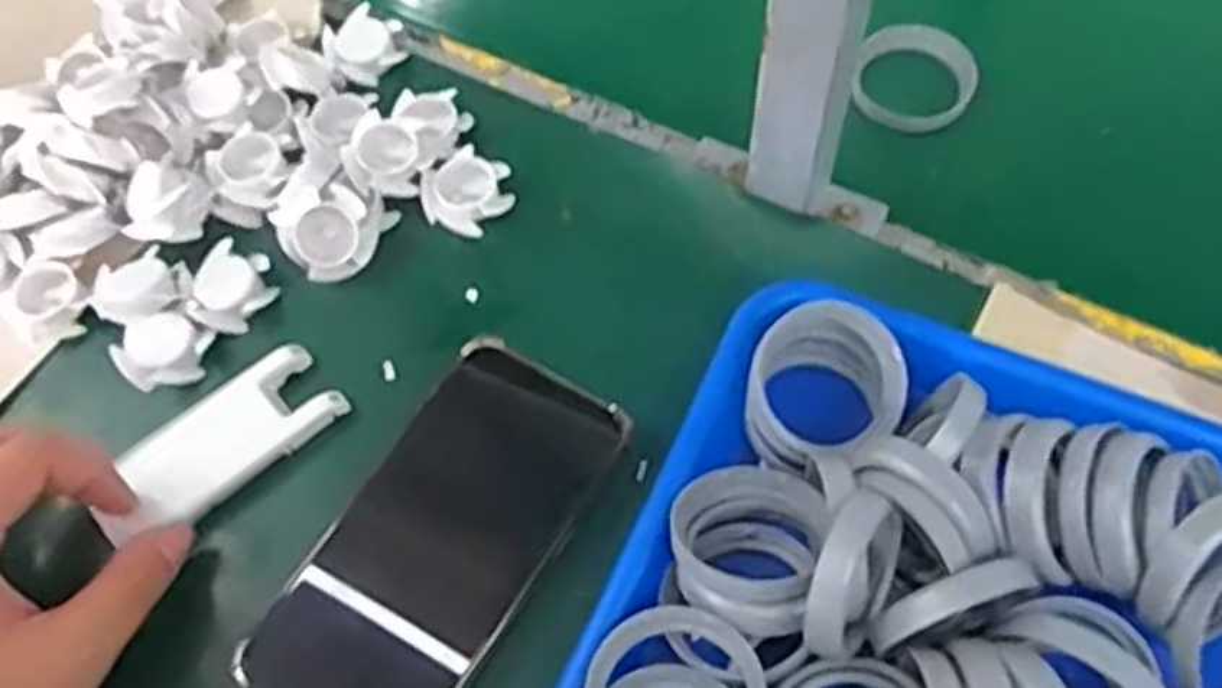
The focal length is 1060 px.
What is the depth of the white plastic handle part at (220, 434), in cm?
43.2
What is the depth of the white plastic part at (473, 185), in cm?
48.1
